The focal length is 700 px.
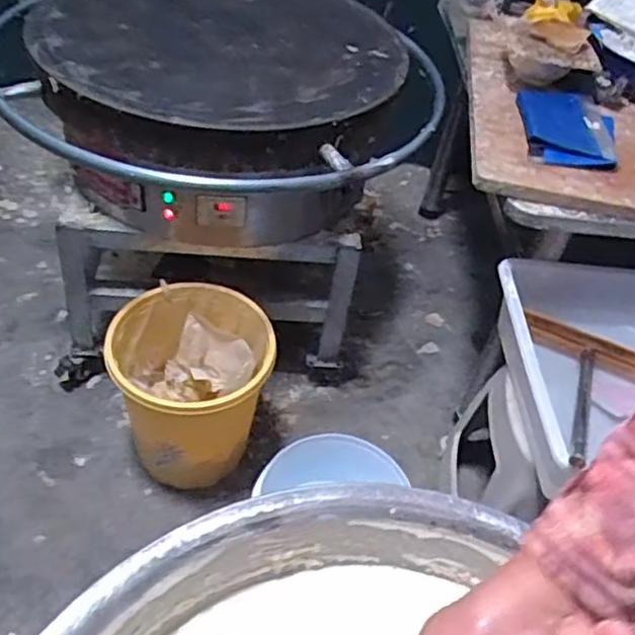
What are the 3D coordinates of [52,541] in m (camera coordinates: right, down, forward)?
(-0.407, 0.343, 1.092)

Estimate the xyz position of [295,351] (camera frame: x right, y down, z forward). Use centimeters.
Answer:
(-4.3, 6.7, 137.1)

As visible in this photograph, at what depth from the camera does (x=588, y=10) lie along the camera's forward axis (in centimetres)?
117.0

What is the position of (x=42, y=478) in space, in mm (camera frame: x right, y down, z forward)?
(-452, 264, 1164)

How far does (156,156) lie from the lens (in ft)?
3.220

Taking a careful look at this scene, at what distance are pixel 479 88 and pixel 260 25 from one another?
1.235 feet

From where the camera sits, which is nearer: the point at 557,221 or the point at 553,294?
the point at 557,221

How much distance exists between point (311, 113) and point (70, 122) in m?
0.367

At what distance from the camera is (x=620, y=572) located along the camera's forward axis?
14.03 inches

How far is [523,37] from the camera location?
105.5cm

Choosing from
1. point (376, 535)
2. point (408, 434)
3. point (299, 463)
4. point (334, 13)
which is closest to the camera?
point (376, 535)

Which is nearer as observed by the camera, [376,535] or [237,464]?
[376,535]

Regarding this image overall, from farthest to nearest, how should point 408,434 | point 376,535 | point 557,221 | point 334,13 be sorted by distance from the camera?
point 408,434 → point 334,13 → point 557,221 → point 376,535

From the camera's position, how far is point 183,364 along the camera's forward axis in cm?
116.9

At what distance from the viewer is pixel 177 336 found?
1189 millimetres

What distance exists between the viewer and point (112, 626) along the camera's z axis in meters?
0.499

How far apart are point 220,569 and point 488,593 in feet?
0.817

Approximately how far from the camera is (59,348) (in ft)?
4.628

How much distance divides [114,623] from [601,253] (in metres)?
0.843

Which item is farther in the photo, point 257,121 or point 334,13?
point 334,13

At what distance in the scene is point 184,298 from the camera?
1152 mm

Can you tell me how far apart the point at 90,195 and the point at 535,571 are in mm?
1026
